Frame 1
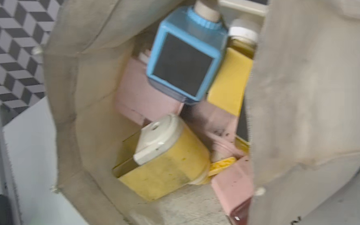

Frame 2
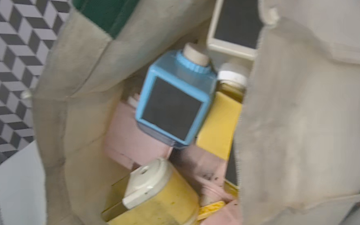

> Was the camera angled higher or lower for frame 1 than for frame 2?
Lower
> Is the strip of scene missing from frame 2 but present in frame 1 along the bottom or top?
Bottom
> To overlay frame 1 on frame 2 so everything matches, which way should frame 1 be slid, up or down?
Down
